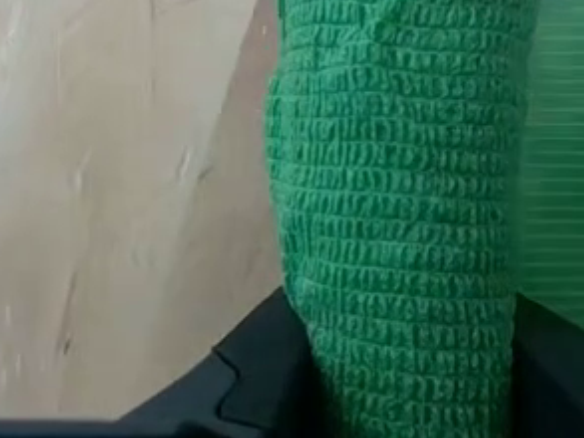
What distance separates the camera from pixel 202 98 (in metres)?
0.140

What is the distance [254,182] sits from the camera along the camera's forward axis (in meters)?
0.138

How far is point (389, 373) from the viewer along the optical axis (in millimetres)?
78

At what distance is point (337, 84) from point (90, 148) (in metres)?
0.076

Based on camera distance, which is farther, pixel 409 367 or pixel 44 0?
pixel 44 0

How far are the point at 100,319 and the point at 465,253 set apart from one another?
8.5 cm

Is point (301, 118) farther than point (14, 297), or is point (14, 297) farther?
point (14, 297)

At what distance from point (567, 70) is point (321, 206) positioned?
0.247 ft

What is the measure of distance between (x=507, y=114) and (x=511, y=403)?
1.39 inches

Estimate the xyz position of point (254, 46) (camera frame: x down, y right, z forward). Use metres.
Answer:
(-0.038, -0.008, 0.141)

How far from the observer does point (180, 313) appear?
0.136m

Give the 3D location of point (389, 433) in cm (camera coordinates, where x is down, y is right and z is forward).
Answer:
(2.6, 1.2, 7.8)

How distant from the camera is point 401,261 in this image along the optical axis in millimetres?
78

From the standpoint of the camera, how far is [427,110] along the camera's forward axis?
0.257 feet

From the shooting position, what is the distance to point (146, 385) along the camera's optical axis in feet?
0.441

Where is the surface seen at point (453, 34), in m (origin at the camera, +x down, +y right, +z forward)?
(-0.023, 0.020, 0.078)

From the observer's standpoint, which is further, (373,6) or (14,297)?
(14,297)

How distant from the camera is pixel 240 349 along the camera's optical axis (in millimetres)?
75

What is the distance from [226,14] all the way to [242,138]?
28 millimetres

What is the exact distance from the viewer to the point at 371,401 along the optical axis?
0.079 m

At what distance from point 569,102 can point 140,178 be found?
90 mm
